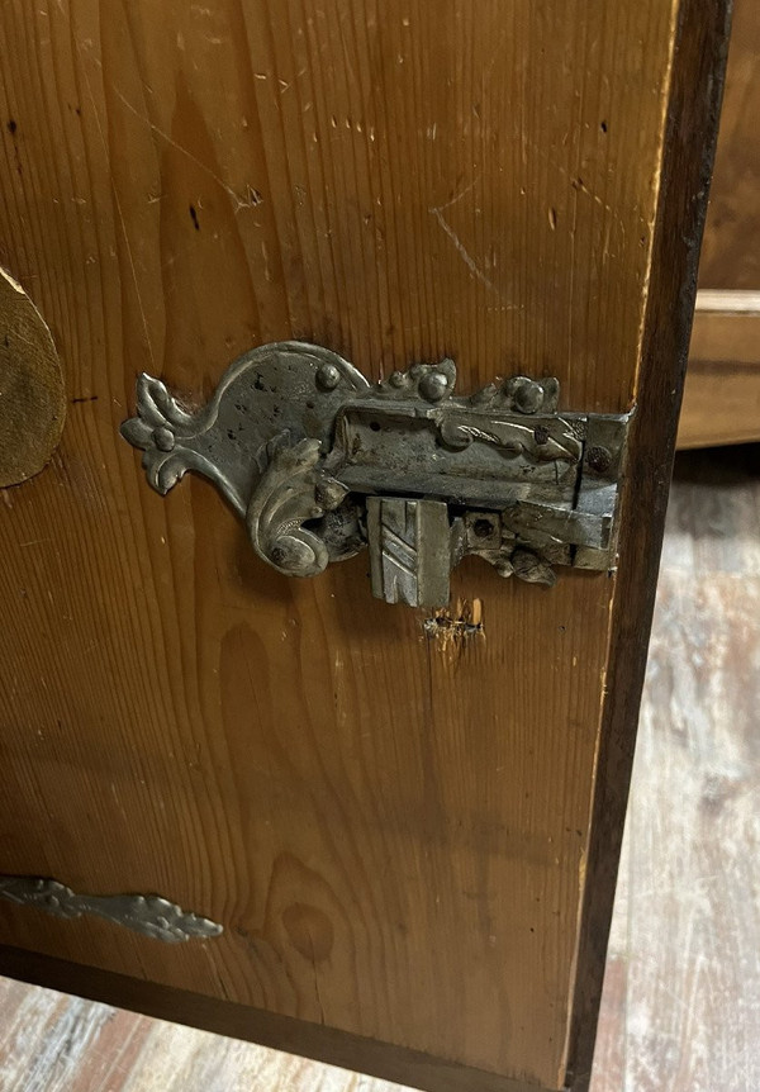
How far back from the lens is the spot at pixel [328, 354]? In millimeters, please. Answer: 545 mm
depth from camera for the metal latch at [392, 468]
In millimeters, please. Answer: 549 mm
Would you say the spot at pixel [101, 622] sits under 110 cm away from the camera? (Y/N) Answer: Y
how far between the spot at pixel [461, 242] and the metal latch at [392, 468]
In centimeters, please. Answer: 8.9 cm
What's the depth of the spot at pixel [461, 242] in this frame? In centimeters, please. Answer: 51.3 cm
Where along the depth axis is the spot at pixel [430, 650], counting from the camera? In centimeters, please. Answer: 62.1 cm
